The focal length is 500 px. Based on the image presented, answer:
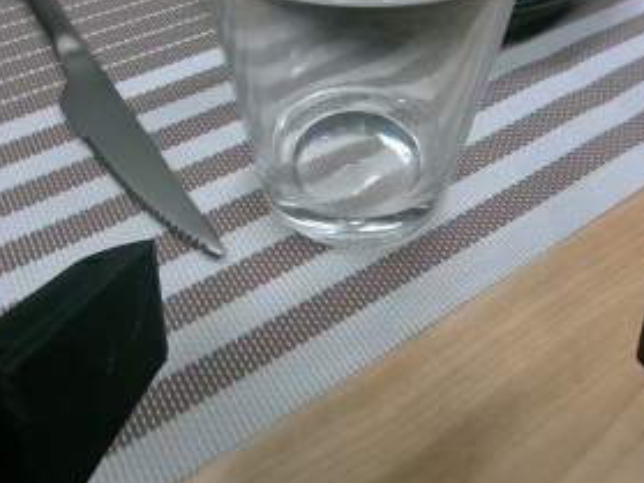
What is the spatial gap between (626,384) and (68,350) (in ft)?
0.441

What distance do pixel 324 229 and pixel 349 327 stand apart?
0.031 m

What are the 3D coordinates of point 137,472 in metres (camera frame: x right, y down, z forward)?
(-0.045, 0.057, 0.125)

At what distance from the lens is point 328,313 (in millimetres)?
146

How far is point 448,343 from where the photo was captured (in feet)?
0.457

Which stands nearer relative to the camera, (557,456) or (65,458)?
(65,458)

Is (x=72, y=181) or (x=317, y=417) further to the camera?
(x=72, y=181)

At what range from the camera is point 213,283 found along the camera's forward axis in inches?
6.02

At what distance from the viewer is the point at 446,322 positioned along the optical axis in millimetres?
143

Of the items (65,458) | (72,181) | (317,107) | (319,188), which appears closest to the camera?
(65,458)

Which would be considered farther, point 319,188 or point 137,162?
point 137,162

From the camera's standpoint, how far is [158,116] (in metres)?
0.193

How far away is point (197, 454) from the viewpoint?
0.416ft

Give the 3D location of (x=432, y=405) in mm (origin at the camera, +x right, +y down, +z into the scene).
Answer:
(29, 43, 130)

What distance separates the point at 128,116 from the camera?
19.0cm

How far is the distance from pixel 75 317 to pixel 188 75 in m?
0.158

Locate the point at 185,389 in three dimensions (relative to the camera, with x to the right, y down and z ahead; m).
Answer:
(-0.036, 0.039, 0.136)

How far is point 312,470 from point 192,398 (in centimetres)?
3.7

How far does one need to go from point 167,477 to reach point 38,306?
7.3cm

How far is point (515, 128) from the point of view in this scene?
0.184 metres

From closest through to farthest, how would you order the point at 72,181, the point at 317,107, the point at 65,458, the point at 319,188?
1. the point at 65,458
2. the point at 317,107
3. the point at 319,188
4. the point at 72,181

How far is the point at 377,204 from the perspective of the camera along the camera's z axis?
0.147m

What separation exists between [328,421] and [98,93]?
0.495 ft
